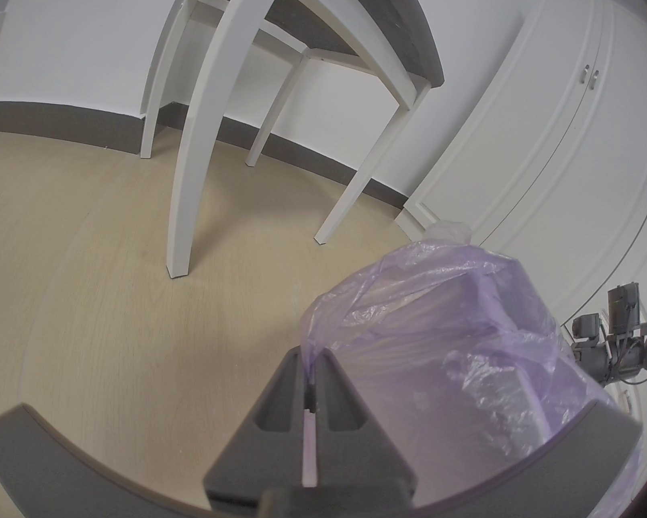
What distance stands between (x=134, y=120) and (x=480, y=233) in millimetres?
1110

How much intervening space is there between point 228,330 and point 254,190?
40.1cm

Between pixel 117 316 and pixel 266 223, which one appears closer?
pixel 117 316

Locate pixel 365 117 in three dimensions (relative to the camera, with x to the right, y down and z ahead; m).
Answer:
(0.193, -0.607, 0.779)

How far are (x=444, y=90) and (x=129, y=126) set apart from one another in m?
1.267

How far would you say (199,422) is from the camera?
0.521 feet

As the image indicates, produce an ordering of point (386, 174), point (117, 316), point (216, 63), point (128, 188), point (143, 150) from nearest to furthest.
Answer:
point (216, 63), point (117, 316), point (128, 188), point (143, 150), point (386, 174)

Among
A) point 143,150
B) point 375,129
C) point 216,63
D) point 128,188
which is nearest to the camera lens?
point 216,63

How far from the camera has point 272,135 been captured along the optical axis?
0.712m

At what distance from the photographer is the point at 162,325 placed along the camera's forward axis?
0.201m

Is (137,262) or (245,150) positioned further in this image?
(245,150)

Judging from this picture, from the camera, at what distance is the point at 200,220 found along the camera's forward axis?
349 mm

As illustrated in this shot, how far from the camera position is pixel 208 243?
32.5cm

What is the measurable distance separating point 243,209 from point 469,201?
0.817 meters

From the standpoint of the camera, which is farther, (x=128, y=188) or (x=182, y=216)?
(x=128, y=188)

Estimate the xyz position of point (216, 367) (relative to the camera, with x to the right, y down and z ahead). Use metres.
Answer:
(-0.121, 0.128, 0.208)

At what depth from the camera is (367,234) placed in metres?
0.716

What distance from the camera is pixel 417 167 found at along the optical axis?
1092 mm

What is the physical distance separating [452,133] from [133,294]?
1473 millimetres

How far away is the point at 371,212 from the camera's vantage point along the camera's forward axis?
0.928 metres

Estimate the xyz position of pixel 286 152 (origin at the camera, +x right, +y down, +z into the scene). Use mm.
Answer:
(-149, -436, 782)

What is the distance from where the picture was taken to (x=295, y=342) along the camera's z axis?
0.962ft

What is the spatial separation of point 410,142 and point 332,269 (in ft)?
2.944
